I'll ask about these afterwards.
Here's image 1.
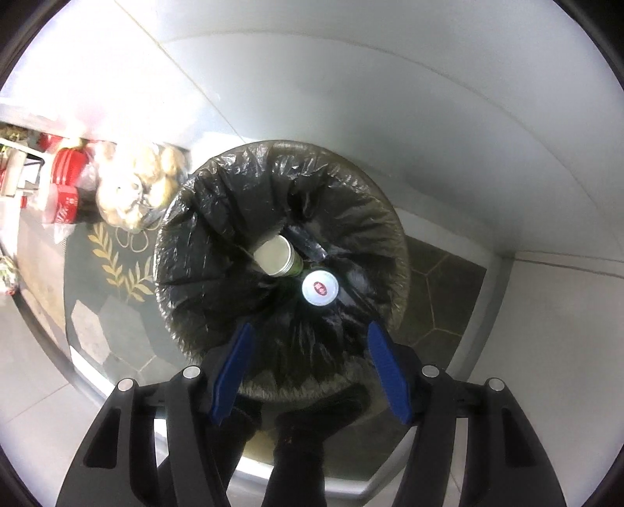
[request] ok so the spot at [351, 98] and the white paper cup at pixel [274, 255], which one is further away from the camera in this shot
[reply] The white paper cup at pixel [274, 255].
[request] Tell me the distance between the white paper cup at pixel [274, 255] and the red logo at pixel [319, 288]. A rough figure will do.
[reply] Approx. 9 cm.
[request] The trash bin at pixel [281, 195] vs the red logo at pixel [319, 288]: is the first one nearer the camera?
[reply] Yes.
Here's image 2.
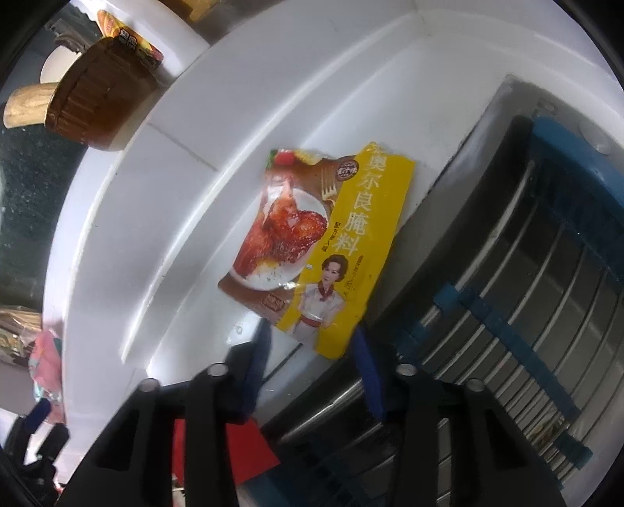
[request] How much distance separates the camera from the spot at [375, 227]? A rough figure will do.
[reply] Approx. 13 cm.
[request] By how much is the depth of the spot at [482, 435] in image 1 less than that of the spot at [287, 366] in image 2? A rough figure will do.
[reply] 10 cm.
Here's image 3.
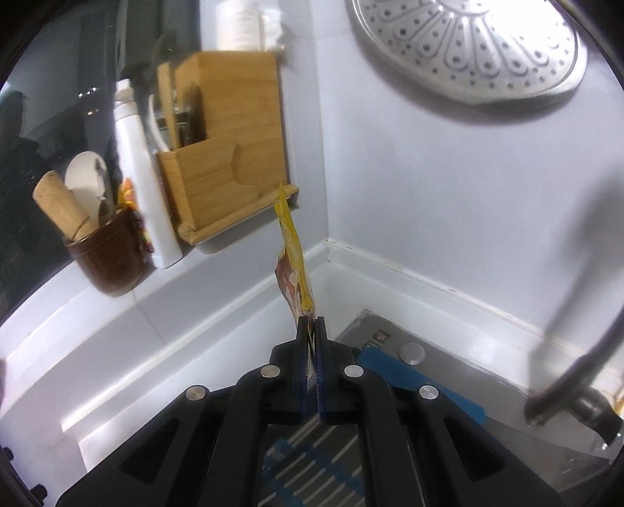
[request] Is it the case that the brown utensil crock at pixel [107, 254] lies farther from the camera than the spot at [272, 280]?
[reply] No.
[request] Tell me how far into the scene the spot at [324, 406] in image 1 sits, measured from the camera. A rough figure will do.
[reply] Approx. 53 cm.
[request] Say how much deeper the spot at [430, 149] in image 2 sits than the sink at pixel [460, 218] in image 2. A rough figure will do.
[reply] Approx. 2 cm.
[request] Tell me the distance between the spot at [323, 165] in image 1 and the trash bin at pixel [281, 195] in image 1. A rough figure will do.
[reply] Approx. 6 cm.
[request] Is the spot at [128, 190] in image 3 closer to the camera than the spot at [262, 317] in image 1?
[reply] Yes.
